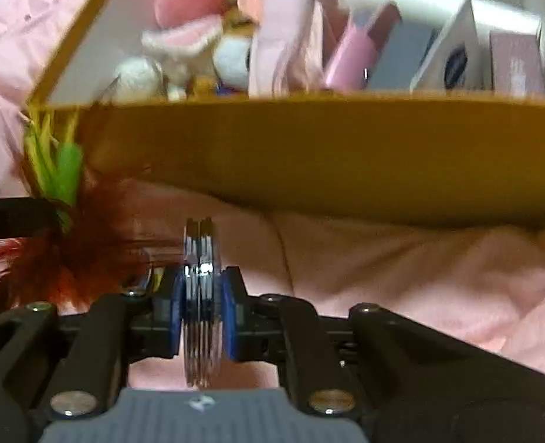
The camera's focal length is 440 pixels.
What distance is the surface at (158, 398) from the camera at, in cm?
5.9 cm

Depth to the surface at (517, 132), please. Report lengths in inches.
5.3 in

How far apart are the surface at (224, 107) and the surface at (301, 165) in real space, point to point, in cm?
4.8 cm

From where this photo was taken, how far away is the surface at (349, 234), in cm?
23.9 cm

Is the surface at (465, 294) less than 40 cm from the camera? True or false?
True

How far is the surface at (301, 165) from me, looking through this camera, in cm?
20.1 cm

